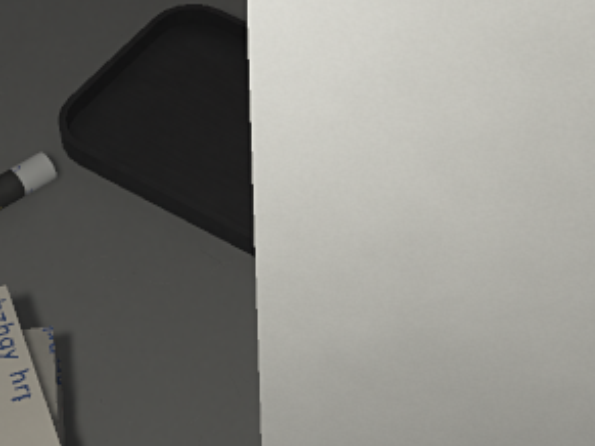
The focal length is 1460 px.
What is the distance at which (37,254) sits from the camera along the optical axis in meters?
0.851

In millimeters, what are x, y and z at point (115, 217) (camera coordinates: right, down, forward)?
(-108, -3, 869)

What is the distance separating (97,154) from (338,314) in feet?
1.936

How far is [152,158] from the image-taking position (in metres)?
0.895

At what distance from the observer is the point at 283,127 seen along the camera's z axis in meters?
0.267

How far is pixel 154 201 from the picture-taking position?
873 millimetres

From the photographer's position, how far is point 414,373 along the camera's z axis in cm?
31.8

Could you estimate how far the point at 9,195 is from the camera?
86.3 centimetres

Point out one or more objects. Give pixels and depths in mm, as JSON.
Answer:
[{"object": "battery", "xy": [1, 191], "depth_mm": 860}]

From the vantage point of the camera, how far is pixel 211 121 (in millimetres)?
915

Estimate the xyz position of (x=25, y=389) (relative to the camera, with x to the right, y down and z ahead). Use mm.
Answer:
(-135, 83, 726)

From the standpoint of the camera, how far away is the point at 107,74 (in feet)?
3.047
